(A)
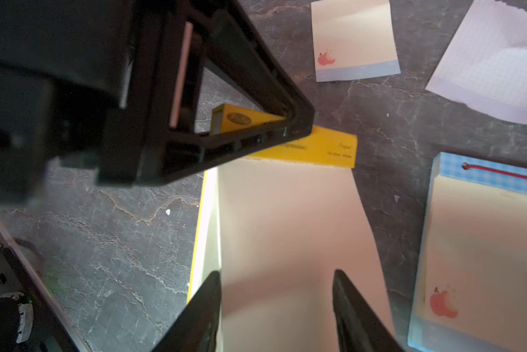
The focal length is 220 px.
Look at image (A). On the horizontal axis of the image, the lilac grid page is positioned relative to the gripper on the right.
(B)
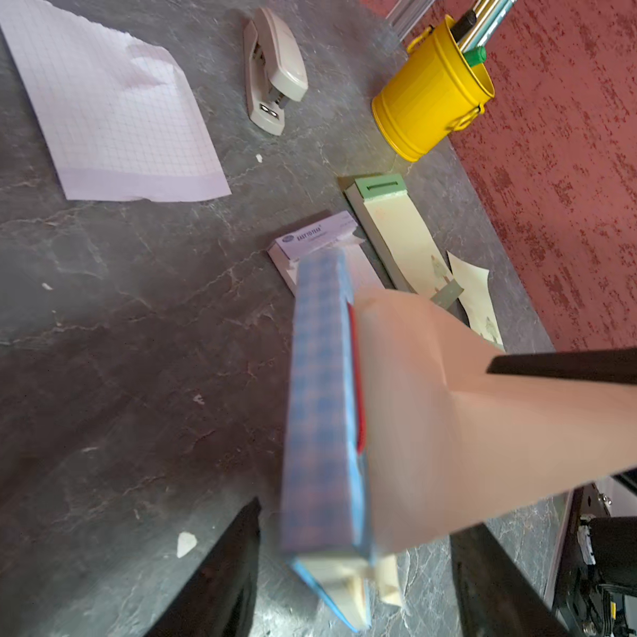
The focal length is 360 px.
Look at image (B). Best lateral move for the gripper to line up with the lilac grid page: left.
